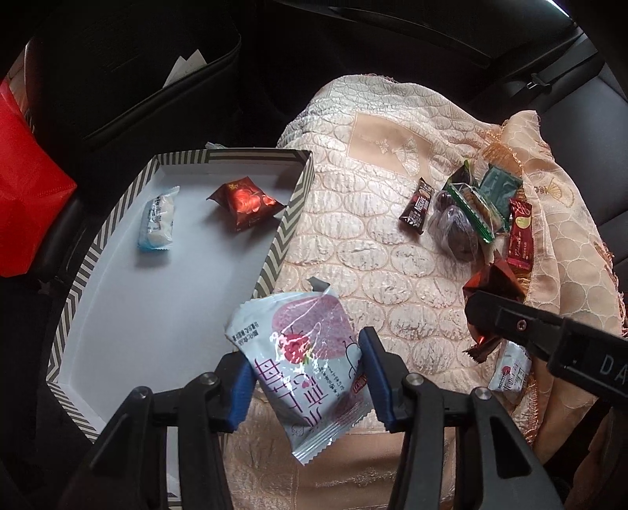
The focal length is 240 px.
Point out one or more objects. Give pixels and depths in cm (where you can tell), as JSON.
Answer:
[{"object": "striped box", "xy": [283, 235], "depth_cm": 17.8}, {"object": "peach cloth", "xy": [373, 243], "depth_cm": 20.2}, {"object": "red bag", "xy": [28, 196]}, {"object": "dark red packet", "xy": [245, 204], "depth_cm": 19.7}, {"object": "white candy", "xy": [157, 224], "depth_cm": 20.7}]

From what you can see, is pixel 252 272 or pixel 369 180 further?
pixel 369 180

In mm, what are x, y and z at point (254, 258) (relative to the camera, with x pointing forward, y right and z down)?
(202, -47, -10)

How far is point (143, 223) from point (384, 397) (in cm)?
25.7

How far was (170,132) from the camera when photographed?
0.296 m

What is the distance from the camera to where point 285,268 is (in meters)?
0.194

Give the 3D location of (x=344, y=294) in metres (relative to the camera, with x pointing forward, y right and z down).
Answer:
(0.181, 0.026, 0.019)

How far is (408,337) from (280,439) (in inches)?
4.69

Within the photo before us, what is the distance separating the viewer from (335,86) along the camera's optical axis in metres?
0.376

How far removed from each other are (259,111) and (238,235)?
626mm

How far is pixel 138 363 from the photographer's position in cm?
16.2

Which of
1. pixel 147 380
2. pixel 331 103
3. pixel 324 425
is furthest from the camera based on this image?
pixel 331 103

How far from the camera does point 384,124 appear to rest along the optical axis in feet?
0.962

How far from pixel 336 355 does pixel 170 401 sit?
0.073 m

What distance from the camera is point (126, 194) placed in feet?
0.736

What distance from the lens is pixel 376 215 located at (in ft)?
0.703

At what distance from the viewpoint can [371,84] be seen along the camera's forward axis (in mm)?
377

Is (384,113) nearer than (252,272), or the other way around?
(252,272)
